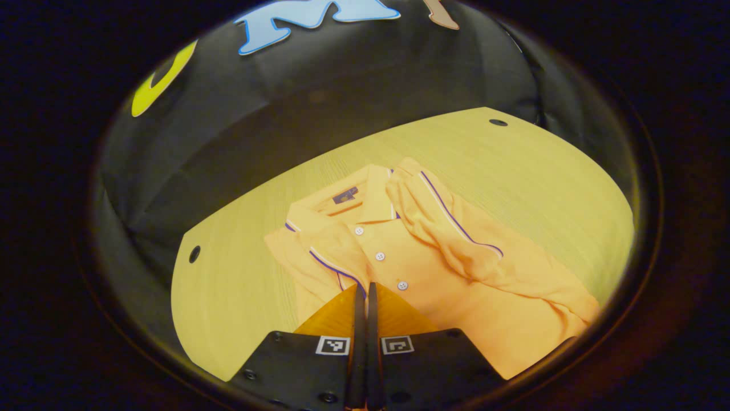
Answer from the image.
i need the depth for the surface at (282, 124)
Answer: Around 13.3 in.
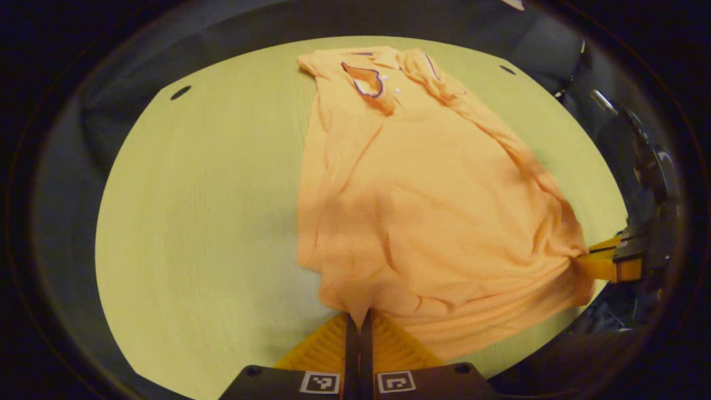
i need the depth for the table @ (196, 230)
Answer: Around 6.7 in.
